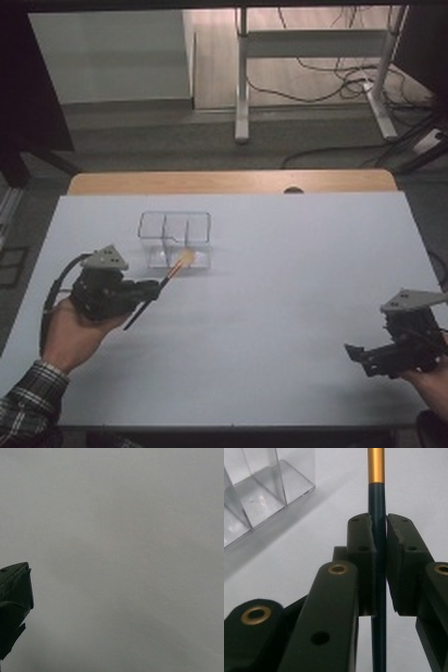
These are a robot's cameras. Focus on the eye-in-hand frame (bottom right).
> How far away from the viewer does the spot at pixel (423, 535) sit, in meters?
Around 0.239 meters.
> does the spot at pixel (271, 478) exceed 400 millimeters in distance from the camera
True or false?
false
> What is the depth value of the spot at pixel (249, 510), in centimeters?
I'd say 21.0 centimeters.
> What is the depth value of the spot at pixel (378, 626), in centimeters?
10.7 centimeters or so.
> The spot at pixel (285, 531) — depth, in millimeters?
Around 236 millimeters.
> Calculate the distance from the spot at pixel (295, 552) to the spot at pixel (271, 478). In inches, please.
Approximately 2.6 inches.
